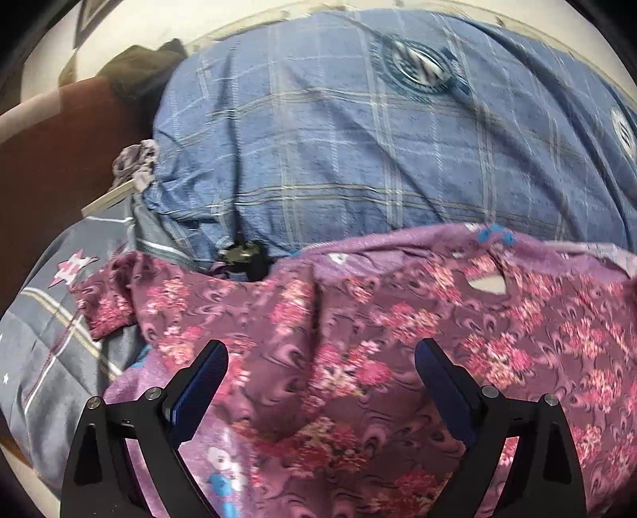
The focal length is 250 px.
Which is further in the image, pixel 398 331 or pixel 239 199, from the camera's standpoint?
pixel 239 199

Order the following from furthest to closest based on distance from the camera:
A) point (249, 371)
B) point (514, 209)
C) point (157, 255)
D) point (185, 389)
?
point (157, 255) > point (514, 209) > point (249, 371) > point (185, 389)

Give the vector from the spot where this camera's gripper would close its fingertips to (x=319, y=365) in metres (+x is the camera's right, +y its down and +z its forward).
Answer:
(0.000, 0.043, 0.068)

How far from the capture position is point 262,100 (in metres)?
0.279

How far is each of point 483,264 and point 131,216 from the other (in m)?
0.527

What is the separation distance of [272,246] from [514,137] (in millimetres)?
367

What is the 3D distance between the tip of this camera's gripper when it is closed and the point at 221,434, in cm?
11.2

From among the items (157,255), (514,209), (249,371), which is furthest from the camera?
(157,255)

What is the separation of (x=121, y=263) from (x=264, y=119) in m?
0.267

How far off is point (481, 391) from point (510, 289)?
0.793ft

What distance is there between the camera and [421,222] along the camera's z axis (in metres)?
0.280

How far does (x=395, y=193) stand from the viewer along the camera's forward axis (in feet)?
0.911

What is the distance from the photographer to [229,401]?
166mm

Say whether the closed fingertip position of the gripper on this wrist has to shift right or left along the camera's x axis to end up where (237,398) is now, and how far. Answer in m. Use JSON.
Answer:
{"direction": "left", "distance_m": 0.063}

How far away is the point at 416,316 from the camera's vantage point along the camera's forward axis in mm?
231

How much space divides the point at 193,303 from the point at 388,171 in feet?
0.900

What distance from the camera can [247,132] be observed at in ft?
0.981

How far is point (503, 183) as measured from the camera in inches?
9.37

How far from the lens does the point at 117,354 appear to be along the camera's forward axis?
0.688 feet

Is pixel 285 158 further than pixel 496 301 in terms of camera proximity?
Yes

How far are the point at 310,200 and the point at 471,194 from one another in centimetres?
20.2

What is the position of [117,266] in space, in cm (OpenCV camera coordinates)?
(-26.0, -0.6, 24.4)

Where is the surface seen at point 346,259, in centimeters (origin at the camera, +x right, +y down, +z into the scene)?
(3.3, -1.4, 31.1)

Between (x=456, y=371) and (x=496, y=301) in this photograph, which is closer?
(x=456, y=371)

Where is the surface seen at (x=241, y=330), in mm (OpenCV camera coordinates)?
(-76, 58, 232)

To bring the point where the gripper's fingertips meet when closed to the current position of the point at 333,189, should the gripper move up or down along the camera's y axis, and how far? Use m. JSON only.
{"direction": "up", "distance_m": 0.133}

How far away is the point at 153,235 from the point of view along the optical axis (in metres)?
0.324
